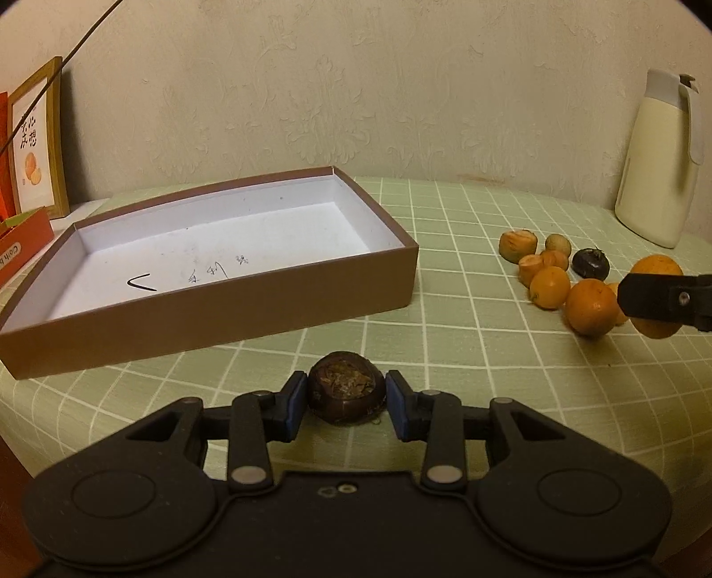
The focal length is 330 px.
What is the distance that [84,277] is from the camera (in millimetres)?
273

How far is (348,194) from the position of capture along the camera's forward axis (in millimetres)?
322

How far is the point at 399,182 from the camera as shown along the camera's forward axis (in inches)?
17.06

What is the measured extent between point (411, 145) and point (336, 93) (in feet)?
0.445

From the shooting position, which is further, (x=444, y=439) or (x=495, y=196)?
(x=495, y=196)

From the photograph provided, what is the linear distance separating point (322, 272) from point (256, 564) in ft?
0.533

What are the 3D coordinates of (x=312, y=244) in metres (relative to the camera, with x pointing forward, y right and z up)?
(0.299, -0.035, 0.052)

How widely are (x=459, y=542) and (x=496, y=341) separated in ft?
0.574

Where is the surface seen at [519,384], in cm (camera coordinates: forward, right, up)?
(17.0, 9.7, -4.8)

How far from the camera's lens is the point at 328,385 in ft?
0.470

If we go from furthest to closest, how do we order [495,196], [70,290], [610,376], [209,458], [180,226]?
[495,196] > [180,226] > [70,290] > [610,376] > [209,458]

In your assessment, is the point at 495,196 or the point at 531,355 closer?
the point at 531,355

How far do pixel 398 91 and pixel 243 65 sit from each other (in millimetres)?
237

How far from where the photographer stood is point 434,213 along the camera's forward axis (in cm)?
36.0

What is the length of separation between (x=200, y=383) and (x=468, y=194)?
15.14 inches

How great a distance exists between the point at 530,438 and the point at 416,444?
75 millimetres

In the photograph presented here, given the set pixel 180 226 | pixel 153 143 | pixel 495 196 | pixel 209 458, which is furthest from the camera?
pixel 153 143

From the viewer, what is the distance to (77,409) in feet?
0.486

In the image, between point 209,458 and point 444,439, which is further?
point 209,458

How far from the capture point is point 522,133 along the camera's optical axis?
0.410 m

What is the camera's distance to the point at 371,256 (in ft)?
0.634

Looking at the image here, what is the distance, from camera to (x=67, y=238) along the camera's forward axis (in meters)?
0.271

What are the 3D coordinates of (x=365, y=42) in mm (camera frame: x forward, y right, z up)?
(361, 21, 363)
